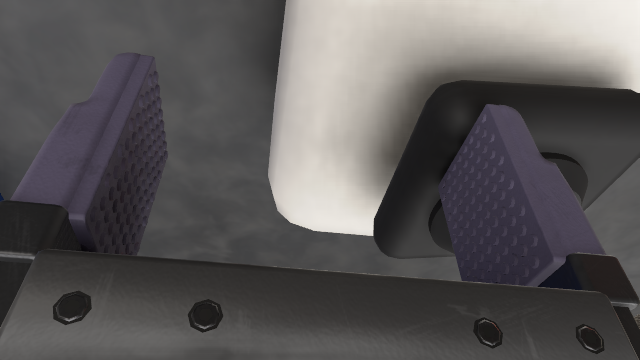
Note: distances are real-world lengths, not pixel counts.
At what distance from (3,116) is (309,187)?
28.3 centimetres

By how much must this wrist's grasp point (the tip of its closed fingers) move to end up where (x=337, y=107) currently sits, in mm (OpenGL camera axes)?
(8, 15, -47)

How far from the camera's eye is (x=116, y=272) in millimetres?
63

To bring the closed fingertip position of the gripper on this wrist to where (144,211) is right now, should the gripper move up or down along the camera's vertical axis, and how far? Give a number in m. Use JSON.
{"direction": "down", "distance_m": 0.023}

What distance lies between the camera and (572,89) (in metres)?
0.147

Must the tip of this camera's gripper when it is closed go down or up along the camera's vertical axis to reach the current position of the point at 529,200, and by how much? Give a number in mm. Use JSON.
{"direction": "down", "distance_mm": 20}

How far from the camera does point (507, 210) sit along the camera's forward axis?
0.107 m

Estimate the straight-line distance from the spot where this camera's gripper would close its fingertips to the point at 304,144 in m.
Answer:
0.067

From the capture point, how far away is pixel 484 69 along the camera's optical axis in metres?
0.163

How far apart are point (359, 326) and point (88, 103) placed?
0.245 ft

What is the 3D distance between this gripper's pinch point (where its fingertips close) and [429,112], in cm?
3.9

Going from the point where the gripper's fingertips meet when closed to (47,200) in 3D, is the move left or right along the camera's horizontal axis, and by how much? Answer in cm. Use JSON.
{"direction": "left", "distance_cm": 4.8}

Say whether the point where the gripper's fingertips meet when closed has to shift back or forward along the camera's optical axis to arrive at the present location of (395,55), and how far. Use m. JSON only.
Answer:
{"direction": "forward", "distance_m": 0.028}

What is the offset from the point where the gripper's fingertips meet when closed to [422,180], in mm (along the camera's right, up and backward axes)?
(37, -15, -22)

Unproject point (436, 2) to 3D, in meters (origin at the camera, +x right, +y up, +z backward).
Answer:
(0.039, 0.059, -0.143)

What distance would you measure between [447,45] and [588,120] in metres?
0.053

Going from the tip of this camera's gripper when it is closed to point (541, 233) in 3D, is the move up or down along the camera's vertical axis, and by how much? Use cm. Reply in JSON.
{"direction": "down", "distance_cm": 2.7}

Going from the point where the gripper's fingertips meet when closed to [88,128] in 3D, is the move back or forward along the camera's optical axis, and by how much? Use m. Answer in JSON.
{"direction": "back", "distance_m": 0.042}

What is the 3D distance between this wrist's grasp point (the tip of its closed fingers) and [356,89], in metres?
0.046

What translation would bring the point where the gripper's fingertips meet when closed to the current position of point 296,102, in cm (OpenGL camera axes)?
(-1.0, 1.9, -5.7)
